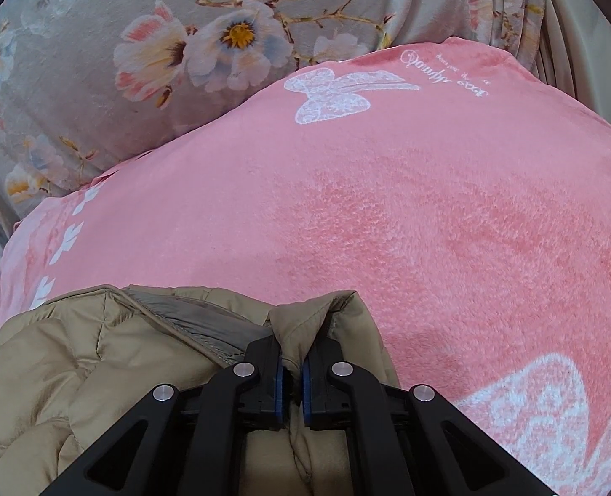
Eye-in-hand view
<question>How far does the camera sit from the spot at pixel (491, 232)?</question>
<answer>The depth is 5.2 inches.</answer>
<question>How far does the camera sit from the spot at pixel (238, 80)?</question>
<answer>The depth is 18.3 inches.</answer>
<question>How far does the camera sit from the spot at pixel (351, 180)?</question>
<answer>The depth is 8.1 inches.</answer>
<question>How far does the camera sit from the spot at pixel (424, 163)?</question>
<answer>The depth is 7.7 inches.</answer>
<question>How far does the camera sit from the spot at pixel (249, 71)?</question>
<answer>The depth is 17.9 inches.</answer>
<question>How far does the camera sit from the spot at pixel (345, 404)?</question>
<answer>The depth is 2.6 inches.</answer>
